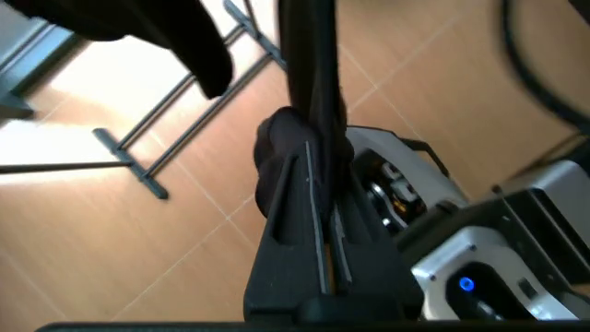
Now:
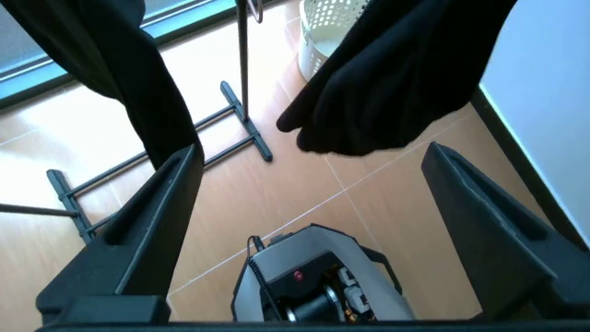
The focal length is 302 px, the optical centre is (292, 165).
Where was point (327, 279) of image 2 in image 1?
[371, 177]
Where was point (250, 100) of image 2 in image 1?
[256, 11]
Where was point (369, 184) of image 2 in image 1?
[401, 74]
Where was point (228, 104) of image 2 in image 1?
[235, 23]
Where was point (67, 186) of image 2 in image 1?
[114, 141]
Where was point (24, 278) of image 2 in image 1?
[111, 223]
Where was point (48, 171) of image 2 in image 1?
[94, 131]
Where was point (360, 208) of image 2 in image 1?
[396, 101]
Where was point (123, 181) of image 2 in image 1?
[160, 125]
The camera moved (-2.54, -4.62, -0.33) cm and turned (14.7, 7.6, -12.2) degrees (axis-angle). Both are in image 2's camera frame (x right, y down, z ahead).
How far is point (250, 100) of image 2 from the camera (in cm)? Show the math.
Same point in image 1: (256, 11)
Lens distortion: small
Corrected for the turn = (256, 11) rotated by (-14.7, -7.6, 12.2) degrees = (243, 89)
Shift in y = 89 - 100 = -11 px
Pixels from centre = 89 - 165 = -76 px
Depth = (focal length * move down - pixels from centre * move ahead) / shift = (302 * (-4.62) - (-76) * (-0.33)) / (-11) = (-1395.24 - 25.08) / (-11) = -1420.32 / (-11) = 129.1 cm
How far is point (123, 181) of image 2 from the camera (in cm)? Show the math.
Same point in image 1: (160, 125)
Lens distortion: small
Corrected for the turn = (160, 125) rotated by (-14.7, -7.6, 12.2) degrees = (115, 169)
Shift in y = 169 - 181 = -12 px
Pixels from centre = 169 - 165 = 4 px
Depth = (focal length * move down - pixels from centre * move ahead) / shift = (302 * (-4.62) - 4 * (-0.33)) / (-12) = (-1395.24 - (-1.32)) / (-12) = -1393.92 / (-12) = 116.2 cm
